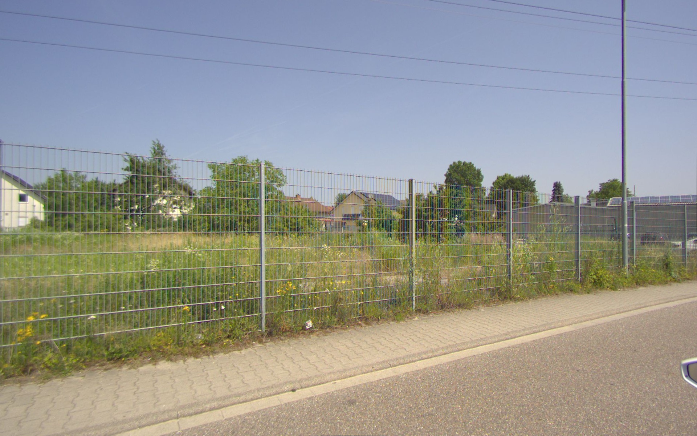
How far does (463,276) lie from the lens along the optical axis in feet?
25.8

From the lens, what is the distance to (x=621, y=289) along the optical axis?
8.00 m

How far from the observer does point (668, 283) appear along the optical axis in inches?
349

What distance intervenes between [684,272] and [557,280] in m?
5.53

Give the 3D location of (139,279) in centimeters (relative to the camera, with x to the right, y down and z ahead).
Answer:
(-294, 79, 496)

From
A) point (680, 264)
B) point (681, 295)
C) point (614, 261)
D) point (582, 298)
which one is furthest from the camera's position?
point (680, 264)

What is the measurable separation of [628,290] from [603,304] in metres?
2.16

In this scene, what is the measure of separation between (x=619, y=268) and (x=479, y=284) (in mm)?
5182

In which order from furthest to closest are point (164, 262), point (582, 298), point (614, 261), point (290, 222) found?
1. point (290, 222)
2. point (614, 261)
3. point (582, 298)
4. point (164, 262)

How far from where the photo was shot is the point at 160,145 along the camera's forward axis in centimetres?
4096

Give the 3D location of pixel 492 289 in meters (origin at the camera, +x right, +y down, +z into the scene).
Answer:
(2.73, 1.29, 6.94)

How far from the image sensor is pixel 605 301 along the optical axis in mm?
6746

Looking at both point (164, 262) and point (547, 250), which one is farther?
point (547, 250)

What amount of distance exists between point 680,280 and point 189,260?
38.7 ft

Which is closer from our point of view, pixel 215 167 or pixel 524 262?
pixel 524 262

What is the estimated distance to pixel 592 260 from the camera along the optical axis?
27.8ft

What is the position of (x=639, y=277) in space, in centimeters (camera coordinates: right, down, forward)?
(735, 139, 913)

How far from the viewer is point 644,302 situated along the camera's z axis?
6821 millimetres

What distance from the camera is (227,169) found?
1106 inches

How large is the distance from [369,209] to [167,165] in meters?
32.1

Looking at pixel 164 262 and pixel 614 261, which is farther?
pixel 614 261

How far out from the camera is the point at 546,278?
7624 millimetres

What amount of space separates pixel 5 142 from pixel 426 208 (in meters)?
16.6
